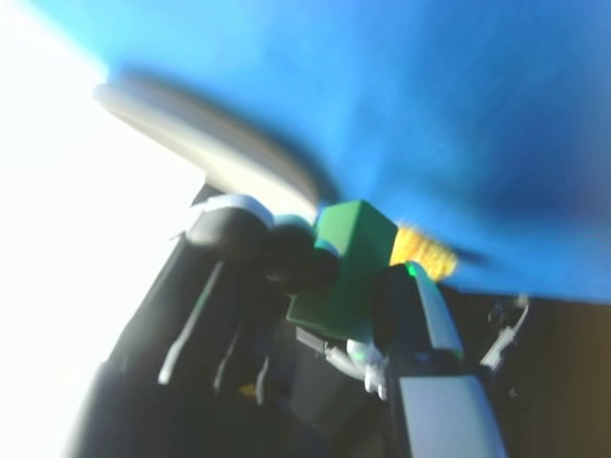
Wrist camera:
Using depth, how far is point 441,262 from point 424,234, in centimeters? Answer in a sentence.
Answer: From point 441,262 to point 424,234 it is 2.4 cm.
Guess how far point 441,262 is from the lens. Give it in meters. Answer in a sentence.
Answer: Looking through the camera, point 441,262 is about 0.237 m away.
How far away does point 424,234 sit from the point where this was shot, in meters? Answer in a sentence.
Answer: The camera is separated from point 424,234 by 0.235 m.
